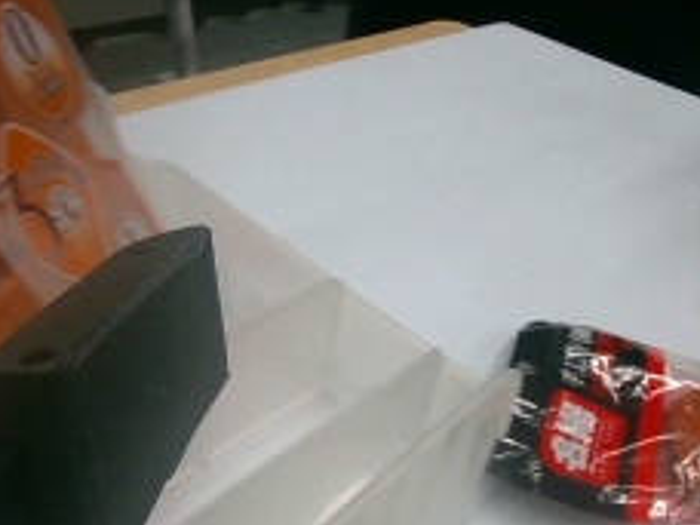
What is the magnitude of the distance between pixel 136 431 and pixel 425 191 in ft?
1.168

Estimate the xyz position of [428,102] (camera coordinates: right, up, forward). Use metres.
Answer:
(0.064, 0.128, 0.535)

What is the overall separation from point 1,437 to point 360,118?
45.3cm

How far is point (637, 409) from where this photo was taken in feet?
0.866

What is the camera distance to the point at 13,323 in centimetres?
20.5

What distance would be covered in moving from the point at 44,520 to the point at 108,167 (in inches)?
9.16

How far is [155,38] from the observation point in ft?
7.685

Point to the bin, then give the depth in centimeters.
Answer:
(305, 452), 19.5 centimeters

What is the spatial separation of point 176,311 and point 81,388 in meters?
0.022

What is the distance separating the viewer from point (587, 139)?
0.496 m

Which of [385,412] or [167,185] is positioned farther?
[167,185]

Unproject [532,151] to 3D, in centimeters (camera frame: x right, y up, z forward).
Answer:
(13.4, 8.1, 47.6)

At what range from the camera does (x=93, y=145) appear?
0.914 feet

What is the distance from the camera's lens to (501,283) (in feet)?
1.151

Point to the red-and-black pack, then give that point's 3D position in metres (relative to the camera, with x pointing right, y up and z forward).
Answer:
[689,446], at (0.133, -0.072, 0.243)

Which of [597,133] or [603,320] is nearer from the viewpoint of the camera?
[603,320]

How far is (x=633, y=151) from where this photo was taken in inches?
19.08

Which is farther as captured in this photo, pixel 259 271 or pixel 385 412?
pixel 259 271

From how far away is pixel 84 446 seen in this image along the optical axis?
70 mm
